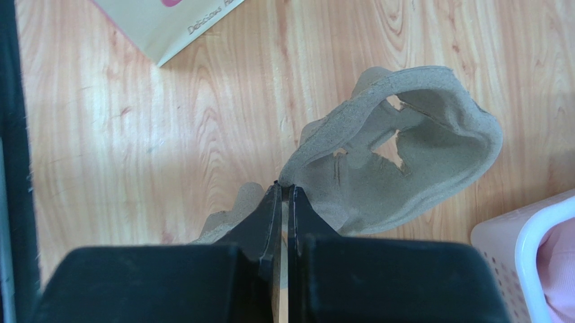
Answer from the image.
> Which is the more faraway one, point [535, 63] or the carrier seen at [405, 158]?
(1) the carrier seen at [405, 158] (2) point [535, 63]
2
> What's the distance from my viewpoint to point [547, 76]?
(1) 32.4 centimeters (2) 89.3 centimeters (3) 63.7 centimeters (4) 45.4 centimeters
1
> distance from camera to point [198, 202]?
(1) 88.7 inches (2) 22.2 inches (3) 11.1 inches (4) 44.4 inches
3
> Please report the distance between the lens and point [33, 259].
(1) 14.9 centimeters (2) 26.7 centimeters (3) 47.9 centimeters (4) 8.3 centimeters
2
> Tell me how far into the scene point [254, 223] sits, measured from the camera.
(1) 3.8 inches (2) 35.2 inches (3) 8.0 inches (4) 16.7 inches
1
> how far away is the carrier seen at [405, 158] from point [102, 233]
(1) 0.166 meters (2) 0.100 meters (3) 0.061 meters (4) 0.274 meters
4
